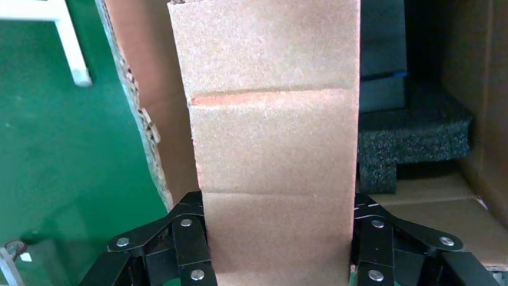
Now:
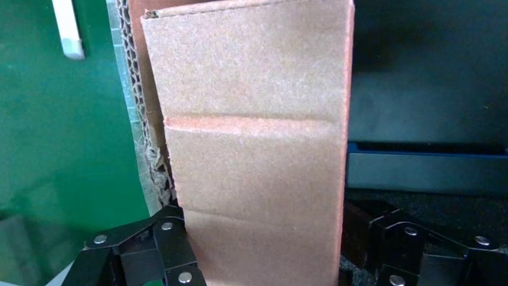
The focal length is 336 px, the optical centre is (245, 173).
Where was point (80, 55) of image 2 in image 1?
[88, 82]
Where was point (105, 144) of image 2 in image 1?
[117, 160]
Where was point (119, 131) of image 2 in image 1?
[127, 146]
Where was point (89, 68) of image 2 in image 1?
[97, 93]
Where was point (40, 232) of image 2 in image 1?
[69, 252]
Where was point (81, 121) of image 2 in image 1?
[94, 142]
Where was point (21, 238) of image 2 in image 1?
[53, 261]
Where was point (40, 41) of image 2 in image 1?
[52, 79]
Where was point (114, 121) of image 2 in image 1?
[122, 137]
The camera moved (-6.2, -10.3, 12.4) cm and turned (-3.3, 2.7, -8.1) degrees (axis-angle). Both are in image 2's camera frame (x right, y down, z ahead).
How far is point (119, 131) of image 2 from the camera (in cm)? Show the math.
Match in image 1: (127, 146)
Lens distortion: small
Without the rotation = (127, 146) rotated by (3.3, -2.7, 8.1) degrees = (114, 108)
Shift in y = 108 - 131 = -23 px
Pixels from centre = 108 - 173 = -65 px
Depth = (focal length * move down - pixels from centre * move ahead) / shift = (336 * (-10.3) - (-65) * 12.4) / (-23) = (-3460.8 - (-806)) / (-23) = -2654.8 / (-23) = 115.4 cm
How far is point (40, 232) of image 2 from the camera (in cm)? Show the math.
Match in image 1: (69, 252)
Lens distortion: small
Without the rotation = (69, 252) rotated by (3.3, -2.7, 8.1) degrees = (42, 207)
Shift in y = 207 - 232 = -25 px
Pixels from centre = 207 - 173 = 34 px
Depth = (focal length * move down - pixels from centre * move ahead) / shift = (336 * (-10.3) - 34 * 12.4) / (-25) = (-3460.8 - 421.6) / (-25) = -3882.4 / (-25) = 155.3 cm
